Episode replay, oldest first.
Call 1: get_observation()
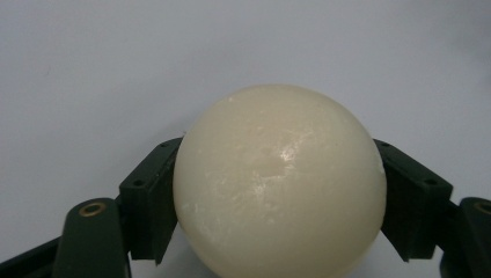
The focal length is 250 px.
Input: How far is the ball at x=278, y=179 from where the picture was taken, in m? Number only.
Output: 0.065
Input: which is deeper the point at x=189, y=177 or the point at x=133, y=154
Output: point at x=133, y=154
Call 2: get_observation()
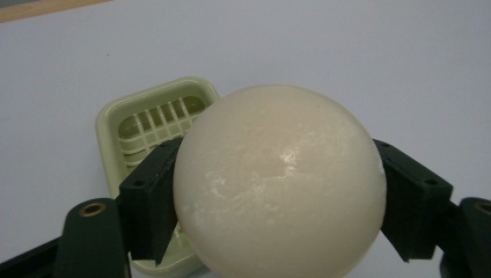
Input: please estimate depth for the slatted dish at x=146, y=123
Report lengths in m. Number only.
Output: 0.186
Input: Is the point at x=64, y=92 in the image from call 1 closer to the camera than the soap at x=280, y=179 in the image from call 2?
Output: No.
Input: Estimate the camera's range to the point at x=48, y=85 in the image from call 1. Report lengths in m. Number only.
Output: 0.143
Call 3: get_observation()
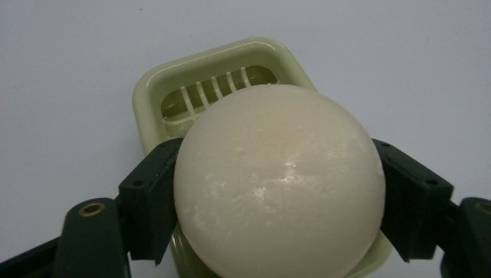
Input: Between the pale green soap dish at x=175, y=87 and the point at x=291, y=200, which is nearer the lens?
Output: point at x=291, y=200
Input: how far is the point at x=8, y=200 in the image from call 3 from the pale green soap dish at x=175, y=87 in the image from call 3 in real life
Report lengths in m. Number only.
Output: 0.105
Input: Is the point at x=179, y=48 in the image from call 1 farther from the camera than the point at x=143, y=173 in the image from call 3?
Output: Yes.
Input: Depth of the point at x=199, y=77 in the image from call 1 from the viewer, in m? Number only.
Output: 0.148
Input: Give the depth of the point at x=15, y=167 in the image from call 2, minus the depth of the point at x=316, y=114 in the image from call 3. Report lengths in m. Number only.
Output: 0.108
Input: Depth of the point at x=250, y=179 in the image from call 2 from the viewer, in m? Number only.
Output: 0.065
